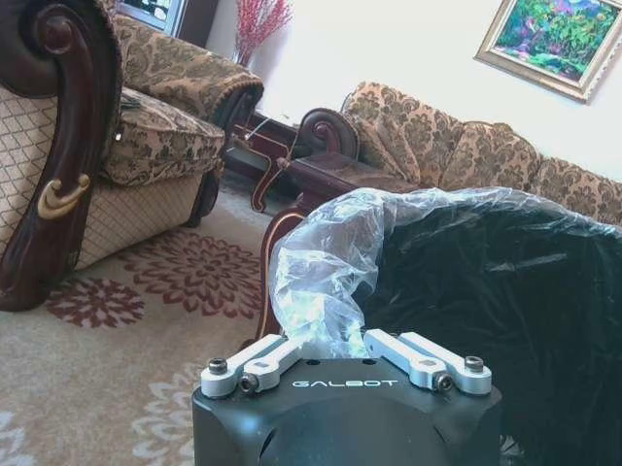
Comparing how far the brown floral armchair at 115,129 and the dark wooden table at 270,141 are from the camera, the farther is the dark wooden table.
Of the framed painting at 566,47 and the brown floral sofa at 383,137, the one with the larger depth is the framed painting.
